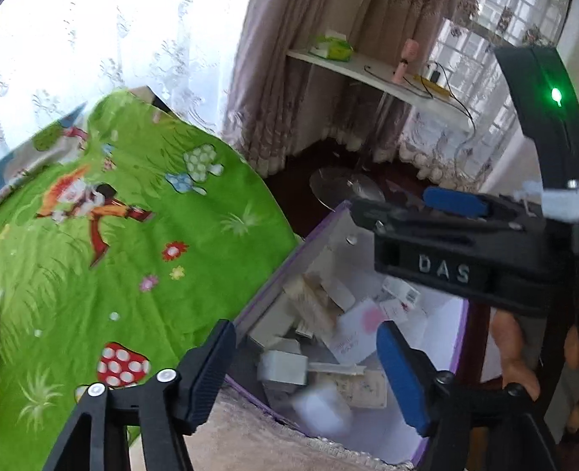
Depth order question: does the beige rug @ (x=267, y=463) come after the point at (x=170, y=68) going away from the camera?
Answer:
no
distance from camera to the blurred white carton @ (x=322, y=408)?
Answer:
255 mm or so.
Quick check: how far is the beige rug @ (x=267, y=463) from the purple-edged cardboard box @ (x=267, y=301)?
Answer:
Just about 189 mm.
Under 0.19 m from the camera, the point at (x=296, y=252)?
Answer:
no
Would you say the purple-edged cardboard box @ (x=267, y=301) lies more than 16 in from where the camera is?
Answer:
no
